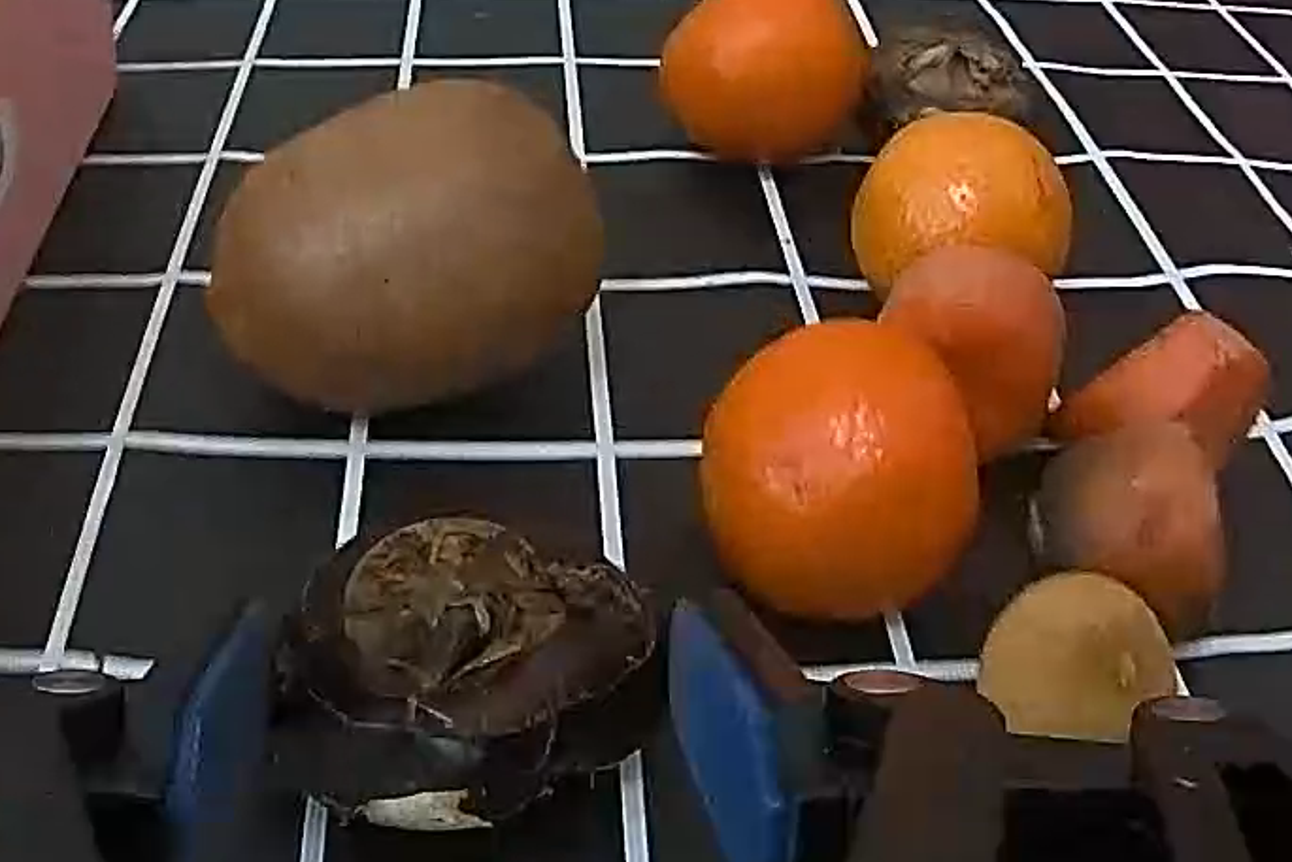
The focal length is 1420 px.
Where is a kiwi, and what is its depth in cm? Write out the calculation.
Pixel: (406, 253)
Endpoints: (226, 344), (581, 167)
Apparent size = √((581 - 226)² + (344 - 167)²) = 397 px
Actual size ≈ 6.3 cm
Depth = focal length · actual size / apparent size = 1420 · 6.3 / 397 = 22.5 cm
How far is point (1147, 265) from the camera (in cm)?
26.6
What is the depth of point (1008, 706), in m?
0.162
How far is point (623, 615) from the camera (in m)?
0.160
